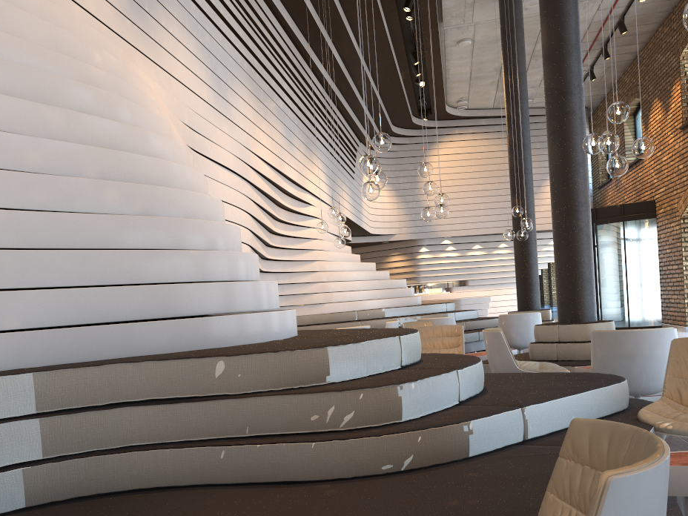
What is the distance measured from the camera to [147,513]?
2.32 metres

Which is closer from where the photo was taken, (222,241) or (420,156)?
(222,241)

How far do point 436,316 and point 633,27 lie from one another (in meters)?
7.18

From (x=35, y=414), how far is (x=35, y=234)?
84 cm

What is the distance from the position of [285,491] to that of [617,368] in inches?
120

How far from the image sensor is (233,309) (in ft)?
11.7

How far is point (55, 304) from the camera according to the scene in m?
2.93

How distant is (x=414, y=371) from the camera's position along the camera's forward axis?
3171 millimetres

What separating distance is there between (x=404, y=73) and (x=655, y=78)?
17.1 feet

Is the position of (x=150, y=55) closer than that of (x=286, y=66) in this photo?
Yes

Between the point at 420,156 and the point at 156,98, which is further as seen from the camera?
the point at 420,156

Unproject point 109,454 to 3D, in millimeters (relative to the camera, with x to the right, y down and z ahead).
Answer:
(-966, 807, 2598)

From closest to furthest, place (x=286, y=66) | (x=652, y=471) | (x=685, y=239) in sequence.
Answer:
(x=652, y=471)
(x=286, y=66)
(x=685, y=239)

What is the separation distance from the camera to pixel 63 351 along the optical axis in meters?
2.87

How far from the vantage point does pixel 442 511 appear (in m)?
2.14

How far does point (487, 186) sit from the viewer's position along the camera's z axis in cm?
1918

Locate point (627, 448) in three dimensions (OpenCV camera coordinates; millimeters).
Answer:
(666, 446, 1515)

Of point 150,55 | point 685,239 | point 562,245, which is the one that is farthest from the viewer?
point 685,239

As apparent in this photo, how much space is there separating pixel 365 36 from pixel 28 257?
1022 cm

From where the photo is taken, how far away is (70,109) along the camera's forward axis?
339 centimetres

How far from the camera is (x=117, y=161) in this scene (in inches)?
136

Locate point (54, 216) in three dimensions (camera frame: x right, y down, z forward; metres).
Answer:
(-1.34, -0.19, 3.04)

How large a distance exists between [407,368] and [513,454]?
2.44 feet
